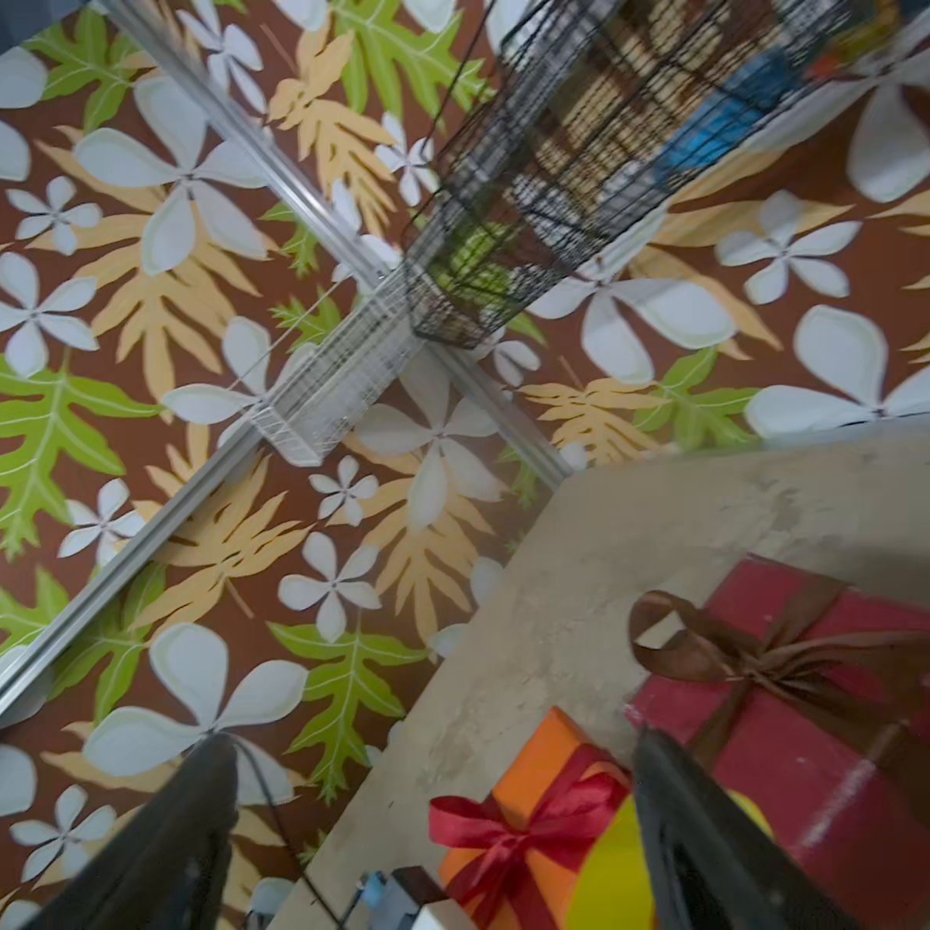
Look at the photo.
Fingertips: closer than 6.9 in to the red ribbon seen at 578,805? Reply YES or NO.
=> NO
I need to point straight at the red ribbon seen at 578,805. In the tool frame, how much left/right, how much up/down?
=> right by 3.2 in, down by 8.1 in
